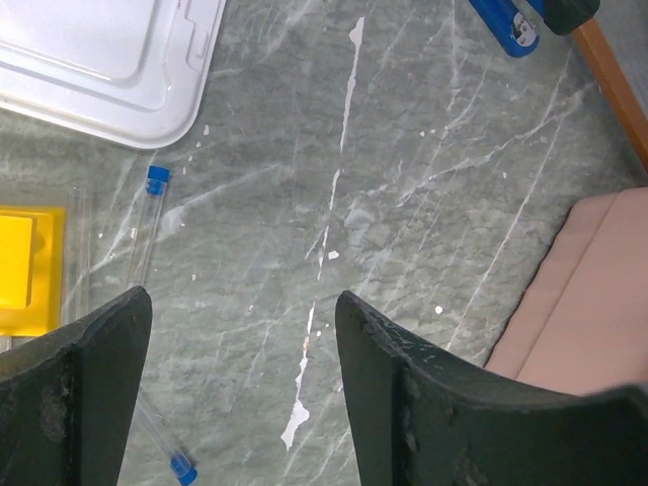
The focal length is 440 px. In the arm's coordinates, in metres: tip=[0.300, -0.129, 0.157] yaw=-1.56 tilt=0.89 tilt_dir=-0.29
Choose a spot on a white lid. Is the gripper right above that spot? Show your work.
White lid: pixel (92, 65)
Where the gripper would land: (171, 260)
Offset right in the image ≈ -0.049 m
Offset up in the image ≈ 0.116 m
Image right, in the arm's axes = (cos(yaw), sin(yaw)) = (cos(-1.56), sin(-1.56)) = (0.011, -1.000)
Image up, in the arm's axes = (-sin(yaw), cos(yaw)) = (1.000, 0.011)
Move = offset right × image right + offset up × image up = -0.049 × (0.011, -1.000) + 0.116 × (1.000, 0.011) = (0.115, 0.050) m
Goal = tip + move = (0.300, -0.129) + (0.115, 0.050) = (0.415, -0.079) m
Length of the move = √(0.115² + 0.050²) = 0.125 m
Lined up (within 0.02 m)? 0.125 ≥ 0.02, so no
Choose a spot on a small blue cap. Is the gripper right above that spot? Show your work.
Small blue cap: pixel (158, 172)
Where the gripper would land: (171, 260)
Offset right in the image ≈ -0.010 m
Offset up in the image ≈ 0.056 m
Image right, in the arm's axes = (cos(yaw), sin(yaw)) = (cos(-1.56), sin(-1.56)) = (0.011, -1.000)
Image up, in the arm's axes = (-sin(yaw), cos(yaw)) = (1.000, 0.011)
Move = offset right × image right + offset up × image up = -0.010 × (0.011, -1.000) + 0.056 × (1.000, 0.011) = (0.056, 0.011) m
Goal = tip + move = (0.300, -0.129) + (0.056, 0.011) = (0.356, -0.118) m
Length of the move = √(0.056² + 0.011²) = 0.057 m
Lined up (within 0.02 m)? 0.057 ≥ 0.02, so no
